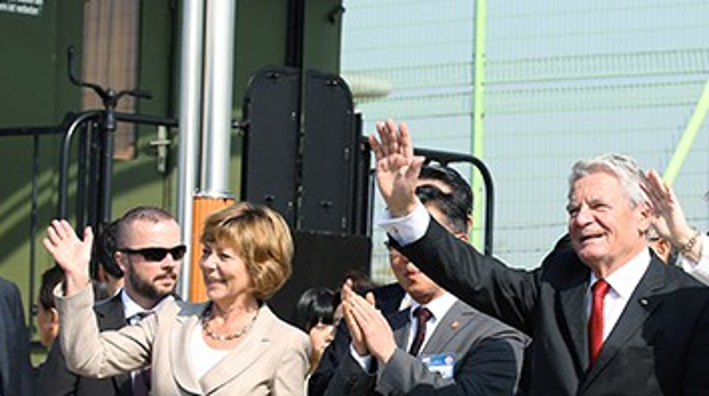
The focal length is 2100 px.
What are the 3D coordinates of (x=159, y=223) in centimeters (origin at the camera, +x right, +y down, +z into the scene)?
(-64, 8, 693)

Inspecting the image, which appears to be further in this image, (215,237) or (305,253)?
(305,253)

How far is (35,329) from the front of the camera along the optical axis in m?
9.46

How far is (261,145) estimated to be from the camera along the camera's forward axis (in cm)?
833

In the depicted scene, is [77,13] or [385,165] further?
[77,13]

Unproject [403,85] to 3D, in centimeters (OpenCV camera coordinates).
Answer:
(35, -81, 1513)

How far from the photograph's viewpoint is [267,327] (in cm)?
632

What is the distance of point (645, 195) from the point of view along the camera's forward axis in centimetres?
561

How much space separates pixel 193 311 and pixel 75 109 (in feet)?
12.3

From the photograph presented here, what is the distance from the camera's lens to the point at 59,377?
267 inches

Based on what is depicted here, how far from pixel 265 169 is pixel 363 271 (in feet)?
3.07

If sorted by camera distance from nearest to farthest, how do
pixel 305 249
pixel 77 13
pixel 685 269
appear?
pixel 685 269, pixel 305 249, pixel 77 13

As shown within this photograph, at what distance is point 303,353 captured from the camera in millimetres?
6336

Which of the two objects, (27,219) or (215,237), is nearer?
(215,237)

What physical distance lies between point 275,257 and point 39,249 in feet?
12.2

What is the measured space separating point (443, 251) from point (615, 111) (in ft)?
27.1

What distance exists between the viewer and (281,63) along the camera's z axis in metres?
10.8

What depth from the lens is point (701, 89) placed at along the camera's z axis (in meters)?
13.5

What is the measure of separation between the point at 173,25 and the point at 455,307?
14.2 ft

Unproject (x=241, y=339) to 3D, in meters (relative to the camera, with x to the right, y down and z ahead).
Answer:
(-0.34, 0.42, 6.29)

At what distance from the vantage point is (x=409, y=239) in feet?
18.6

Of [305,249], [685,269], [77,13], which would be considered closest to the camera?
[685,269]

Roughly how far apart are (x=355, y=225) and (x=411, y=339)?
12.4ft
